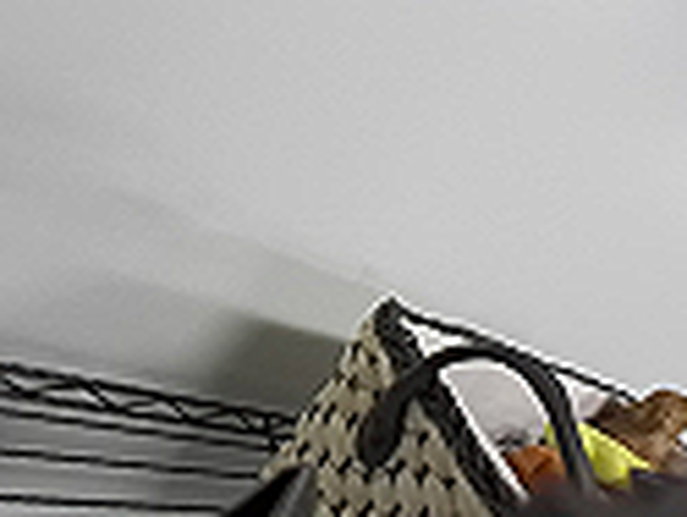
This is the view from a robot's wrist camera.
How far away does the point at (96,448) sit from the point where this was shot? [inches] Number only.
17.4
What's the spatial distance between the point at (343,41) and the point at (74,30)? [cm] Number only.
17.6
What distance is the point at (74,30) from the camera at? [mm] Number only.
317
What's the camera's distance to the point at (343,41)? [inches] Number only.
14.8
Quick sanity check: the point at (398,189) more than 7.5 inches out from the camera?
Yes.
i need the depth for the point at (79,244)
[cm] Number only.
37.3
